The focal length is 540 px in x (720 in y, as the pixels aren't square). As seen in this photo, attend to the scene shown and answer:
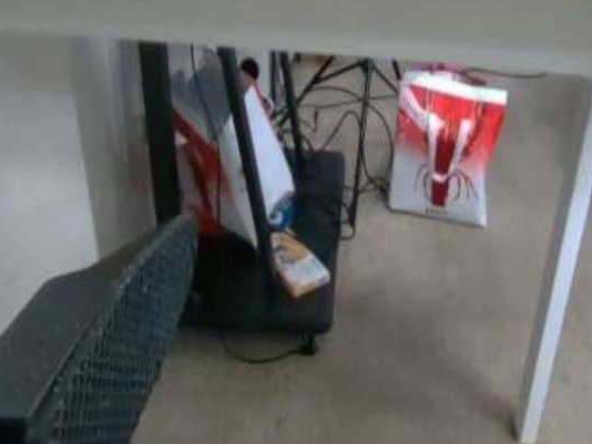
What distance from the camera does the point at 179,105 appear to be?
3.754 ft

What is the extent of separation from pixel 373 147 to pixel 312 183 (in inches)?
17.30

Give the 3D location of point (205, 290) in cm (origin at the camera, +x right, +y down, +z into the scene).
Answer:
(-18.6, 11.0, 118.5)

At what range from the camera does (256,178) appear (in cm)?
109.3

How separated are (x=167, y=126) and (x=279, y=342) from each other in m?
0.41

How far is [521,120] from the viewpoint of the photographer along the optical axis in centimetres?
215.8

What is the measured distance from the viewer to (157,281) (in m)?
0.10

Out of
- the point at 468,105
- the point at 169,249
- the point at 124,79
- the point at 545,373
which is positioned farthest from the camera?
the point at 468,105

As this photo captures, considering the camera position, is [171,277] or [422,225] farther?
[422,225]

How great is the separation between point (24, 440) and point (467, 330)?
3.999 feet

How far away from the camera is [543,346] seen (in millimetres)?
847

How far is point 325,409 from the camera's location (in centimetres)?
104.1

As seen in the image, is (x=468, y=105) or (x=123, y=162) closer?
(x=123, y=162)

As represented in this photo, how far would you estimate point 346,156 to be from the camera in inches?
71.61

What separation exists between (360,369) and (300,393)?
0.14 m

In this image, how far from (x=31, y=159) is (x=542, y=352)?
0.90m

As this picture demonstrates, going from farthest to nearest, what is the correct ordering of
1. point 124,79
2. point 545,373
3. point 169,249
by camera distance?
point 124,79 → point 545,373 → point 169,249

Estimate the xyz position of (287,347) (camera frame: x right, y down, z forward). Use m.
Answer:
(-0.012, 0.201, 1.163)

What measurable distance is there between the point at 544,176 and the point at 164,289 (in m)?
1.90

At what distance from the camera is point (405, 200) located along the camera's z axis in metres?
1.58

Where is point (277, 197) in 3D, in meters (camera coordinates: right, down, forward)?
(-0.035, -0.042, 1.242)

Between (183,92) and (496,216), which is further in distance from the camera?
(496,216)

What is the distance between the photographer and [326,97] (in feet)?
7.15
